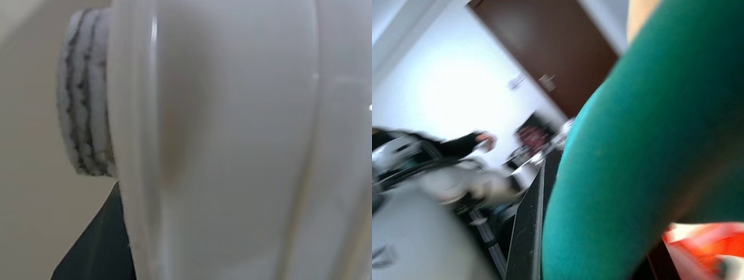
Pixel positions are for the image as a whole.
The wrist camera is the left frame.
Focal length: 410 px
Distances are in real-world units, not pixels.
[INFO] dist the spot at <93, 131> to the spot at <98, 72>: 0.9 cm
[INFO] the spot at <68, 53> camera range: 6.3 cm
[INFO] the spot at <93, 131> camera range: 6.2 cm
[INFO] camera depth of the spot at <278, 274>: 5.5 cm
[INFO] measured depth of the spot at <113, 276>: 6.2 cm
[INFO] direct distance the spot at <304, 246>–the spot at <278, 274>: 0.5 cm
[INFO] the spot at <128, 265> depth value: 6.4 cm
[INFO] the spot at <304, 246> depth: 5.5 cm
